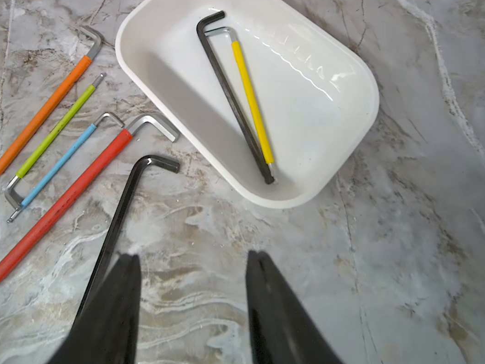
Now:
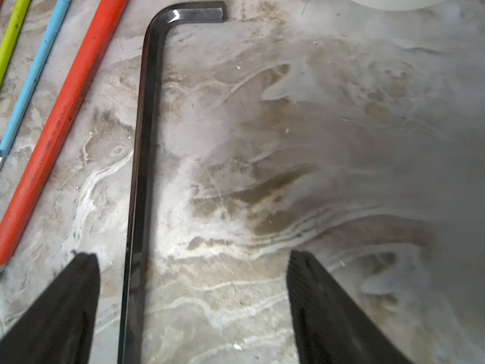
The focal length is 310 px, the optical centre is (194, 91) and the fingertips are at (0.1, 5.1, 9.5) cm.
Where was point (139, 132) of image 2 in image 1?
[115, 220]
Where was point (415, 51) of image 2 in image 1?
[260, 221]
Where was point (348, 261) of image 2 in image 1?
[204, 325]
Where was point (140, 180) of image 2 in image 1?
[107, 249]
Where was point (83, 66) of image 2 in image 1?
[94, 170]
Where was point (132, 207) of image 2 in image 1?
[97, 264]
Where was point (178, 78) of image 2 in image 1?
[144, 195]
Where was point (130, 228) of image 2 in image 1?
[92, 277]
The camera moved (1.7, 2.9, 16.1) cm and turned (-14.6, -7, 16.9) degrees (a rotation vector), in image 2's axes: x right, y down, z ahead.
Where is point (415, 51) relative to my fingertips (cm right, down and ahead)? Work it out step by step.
Same point in image 1: (260, 221)
Lens distortion: small
With the camera's turn undone = (260, 221) rotated by (14.6, 7, -16.9) degrees = (318, 111)
Disparity in x = 318 - 415 = -97 px
Pixels from centre = 318 - 194 = 124 px
Depth = (focal length * move right - pixels from centre * move ahead) / disparity = (310 * 1.7 - 124 * 16.1) / (-97) = (527 - 1996.4) / (-97) = -1469.4 / (-97) = 15.1 cm
Right of the camera ~ 10.8 cm
Down from the camera ~ -1.8 cm
From the fingertips = (right, down, depth) - fingertips = (10.8, -1.8, 15.1) - (0.1, 5.1, 9.5) = (10.7, -6.9, 5.6) cm
Would closing now pinch that exact spot? no
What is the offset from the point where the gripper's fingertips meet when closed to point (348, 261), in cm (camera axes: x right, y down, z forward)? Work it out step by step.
Same point in image 1: (204, 325)
Lens distortion: small, but non-square pixels can throw off triangulation
Depth by eye ~ 14.5 cm
Right of the camera ~ 7.2 cm
Down from the camera ~ 7.4 cm
From the fingertips = (right, down, depth) - fingertips = (7.2, 7.4, 14.5) - (0.1, 5.1, 9.5) = (7.1, 2.3, 5.0) cm
Would closing now pinch that exact spot? no
